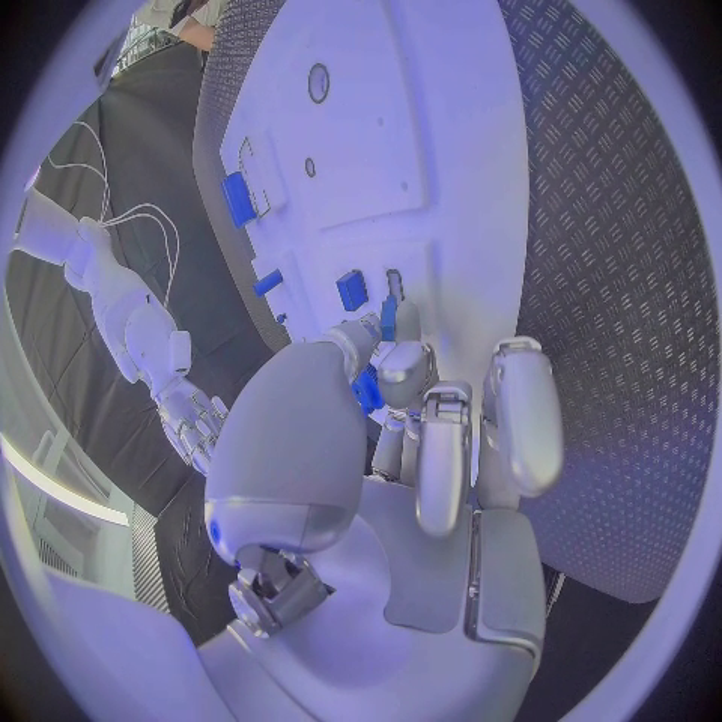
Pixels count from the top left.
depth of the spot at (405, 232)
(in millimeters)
Somewhere near 113 millimetres.
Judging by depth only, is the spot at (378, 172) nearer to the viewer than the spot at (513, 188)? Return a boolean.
false
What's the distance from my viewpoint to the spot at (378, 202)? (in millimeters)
About 106 millimetres from the camera.
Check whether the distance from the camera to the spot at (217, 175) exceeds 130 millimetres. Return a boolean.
true
